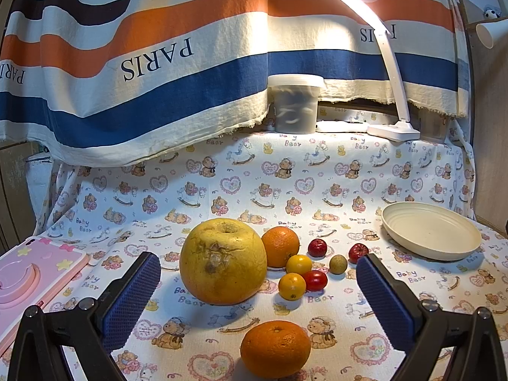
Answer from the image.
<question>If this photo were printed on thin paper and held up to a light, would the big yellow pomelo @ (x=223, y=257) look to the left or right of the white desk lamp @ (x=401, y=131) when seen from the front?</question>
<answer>left</answer>
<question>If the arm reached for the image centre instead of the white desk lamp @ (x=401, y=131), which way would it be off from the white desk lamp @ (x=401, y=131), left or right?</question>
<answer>left</answer>
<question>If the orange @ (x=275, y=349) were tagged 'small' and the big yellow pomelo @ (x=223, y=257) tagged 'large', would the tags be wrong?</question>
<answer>no</answer>
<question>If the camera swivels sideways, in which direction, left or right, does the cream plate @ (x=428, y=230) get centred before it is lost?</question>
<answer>right</answer>
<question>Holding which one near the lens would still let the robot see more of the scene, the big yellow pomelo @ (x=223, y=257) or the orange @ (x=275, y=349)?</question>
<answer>the orange</answer>
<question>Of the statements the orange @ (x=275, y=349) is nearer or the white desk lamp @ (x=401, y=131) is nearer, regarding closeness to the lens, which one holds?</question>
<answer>the orange is nearer</answer>
